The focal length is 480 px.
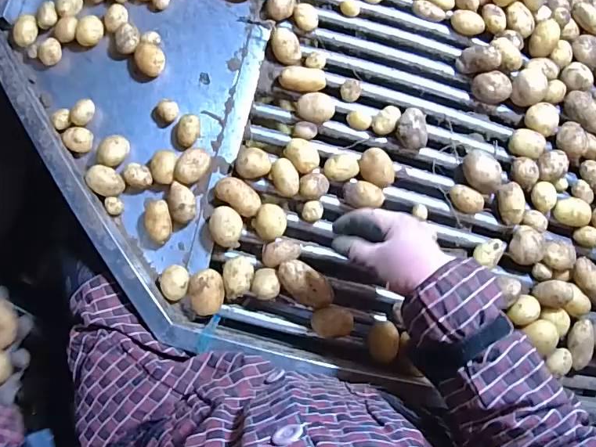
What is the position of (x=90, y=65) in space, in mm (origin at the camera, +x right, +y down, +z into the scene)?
(-277, -214, 582)

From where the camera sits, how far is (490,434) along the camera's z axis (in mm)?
351

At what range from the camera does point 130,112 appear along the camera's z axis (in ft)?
1.89

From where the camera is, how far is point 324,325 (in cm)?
54.3

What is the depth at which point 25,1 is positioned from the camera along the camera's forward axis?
1.886ft

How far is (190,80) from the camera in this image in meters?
0.58

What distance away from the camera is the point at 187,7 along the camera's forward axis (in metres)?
0.60

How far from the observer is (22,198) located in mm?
1107

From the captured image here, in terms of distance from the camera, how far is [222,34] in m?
0.60

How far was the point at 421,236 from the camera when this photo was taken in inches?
17.59
